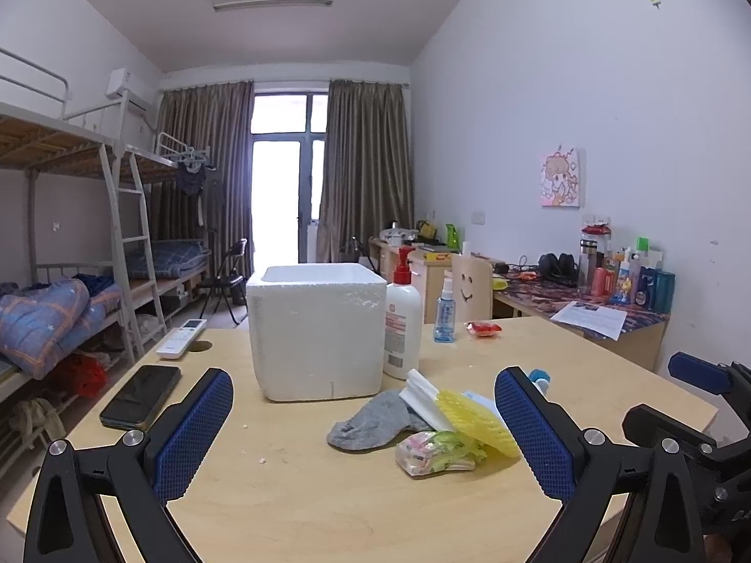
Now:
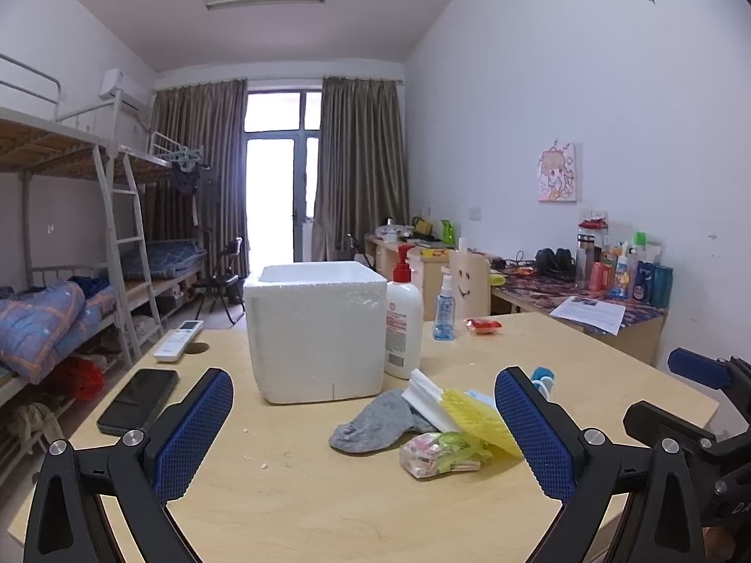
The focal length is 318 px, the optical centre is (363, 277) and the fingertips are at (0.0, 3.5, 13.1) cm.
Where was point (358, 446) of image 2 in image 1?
[354, 443]
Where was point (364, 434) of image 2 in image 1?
[361, 432]
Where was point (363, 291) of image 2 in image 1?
[362, 292]
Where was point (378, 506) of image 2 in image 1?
[371, 503]
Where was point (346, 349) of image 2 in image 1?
[345, 348]
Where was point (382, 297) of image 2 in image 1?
[382, 298]
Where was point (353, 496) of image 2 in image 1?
[347, 492]
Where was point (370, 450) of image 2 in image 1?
[367, 447]
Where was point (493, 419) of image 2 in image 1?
[487, 419]
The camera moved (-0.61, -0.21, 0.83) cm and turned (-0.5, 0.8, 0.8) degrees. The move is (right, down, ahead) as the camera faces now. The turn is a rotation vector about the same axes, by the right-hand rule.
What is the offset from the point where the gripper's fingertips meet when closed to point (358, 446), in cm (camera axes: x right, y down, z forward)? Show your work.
Same point in image 1: (354, 443)
Lens distortion: too large to triangulate
Estimated depth ≈ 29.4 cm
Right of the camera ≈ -0.5 cm
Down from the camera ≈ 17.3 cm
Offset = (right, down, depth) − fingertips = (-0.5, 17.3, 29.4) − (0.0, 3.5, 13.1) = (-0.5, 13.8, 16.3) cm
Between the fingers? no
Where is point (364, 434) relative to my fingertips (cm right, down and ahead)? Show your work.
Same point in image 1: (361, 432)
Lens distortion: small
Without the rotation = (361, 432) rotated by (0.5, -0.8, -0.8) degrees = (359, 429)
Parallax in x = 359 − 364 = -5 px, too small to triangulate
Estimated depth ≈ 30.4 cm
Right of the camera ≈ 0.1 cm
Down from the camera ≈ 16.4 cm
Offset = (right, down, depth) − fingertips = (0.1, 16.4, 30.4) − (0.0, 3.5, 13.1) = (0.1, 12.9, 17.3) cm
Between the fingers? no
